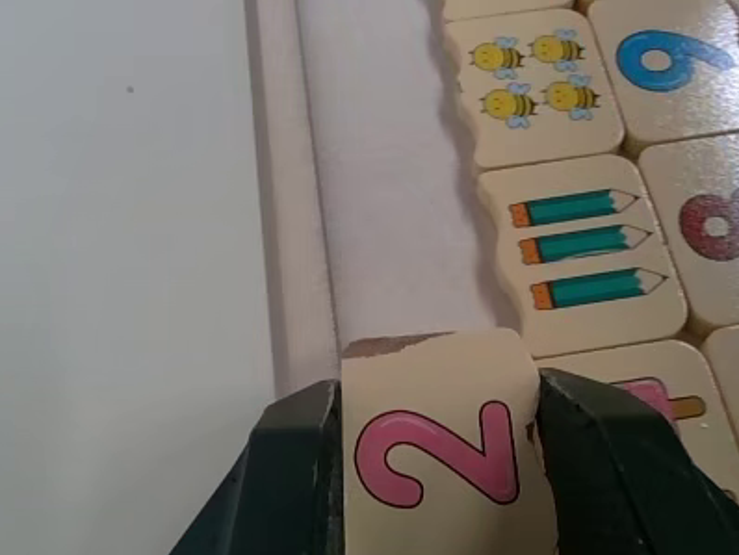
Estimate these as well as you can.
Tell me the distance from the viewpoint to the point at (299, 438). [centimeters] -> Around 8 centimeters.
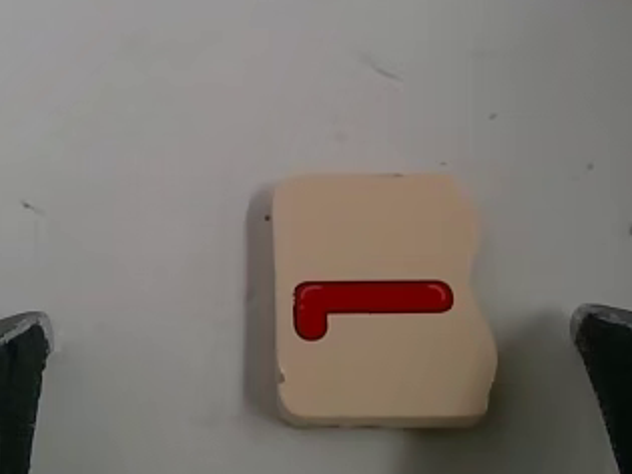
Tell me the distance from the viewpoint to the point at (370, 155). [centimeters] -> Around 12 centimeters.
